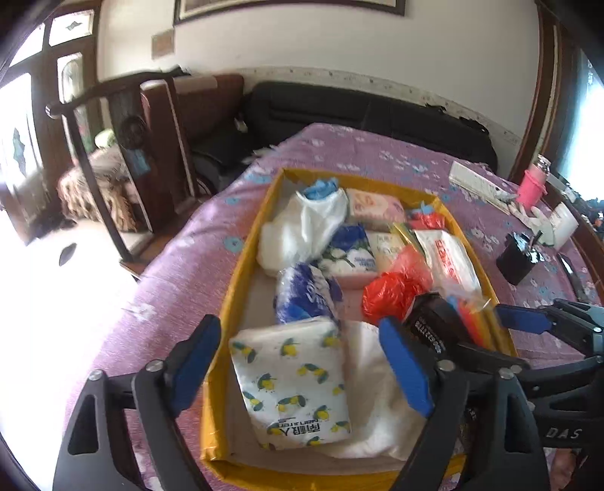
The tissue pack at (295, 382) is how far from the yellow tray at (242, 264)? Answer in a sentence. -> The yellow tray at (242, 264) and the tissue pack at (295, 382) sit about 9.3 cm from each other.
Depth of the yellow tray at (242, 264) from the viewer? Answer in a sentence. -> The yellow tray at (242, 264) is at a depth of 16.5 cm.
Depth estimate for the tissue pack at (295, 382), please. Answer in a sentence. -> The distance between the lens and the tissue pack at (295, 382) is 10.1 cm.
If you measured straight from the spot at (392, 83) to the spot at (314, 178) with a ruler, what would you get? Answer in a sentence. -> The spot at (392, 83) and the spot at (314, 178) are 158.7 cm apart.
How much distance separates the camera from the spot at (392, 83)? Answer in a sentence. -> From the lens, the spot at (392, 83) is about 122.9 cm away.
